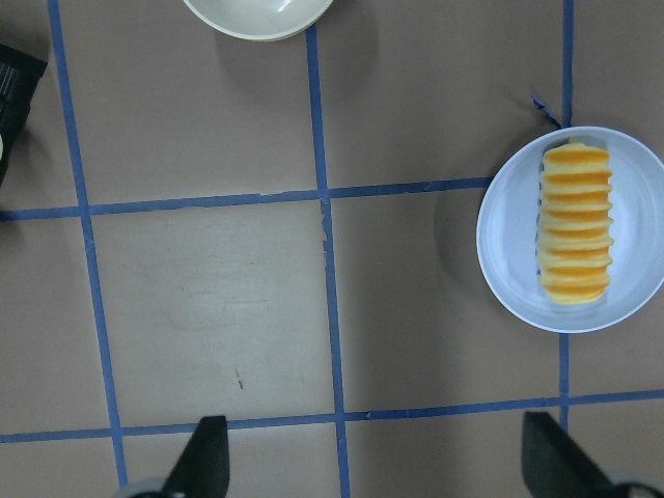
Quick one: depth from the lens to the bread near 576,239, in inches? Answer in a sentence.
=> The bread near 576,239 sits 17.5 inches from the camera.
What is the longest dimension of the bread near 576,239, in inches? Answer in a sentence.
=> Along its longest axis, the bread near 576,239 measures 6.0 inches.
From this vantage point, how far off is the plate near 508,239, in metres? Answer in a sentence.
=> The plate near 508,239 sits 0.487 metres from the camera.
